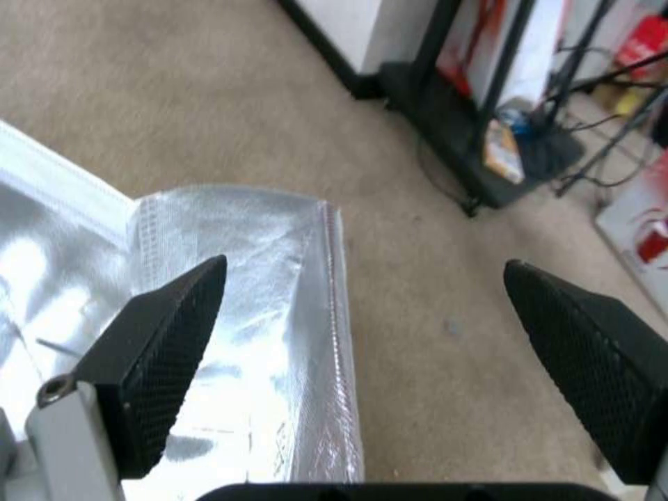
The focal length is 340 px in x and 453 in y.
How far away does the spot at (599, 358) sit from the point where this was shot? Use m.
~0.081m

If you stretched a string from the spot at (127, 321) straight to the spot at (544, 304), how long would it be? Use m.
~0.114m

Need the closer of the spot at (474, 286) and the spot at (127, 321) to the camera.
the spot at (127, 321)

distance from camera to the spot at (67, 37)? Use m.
~0.650m

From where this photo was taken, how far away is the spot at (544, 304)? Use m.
~0.100m

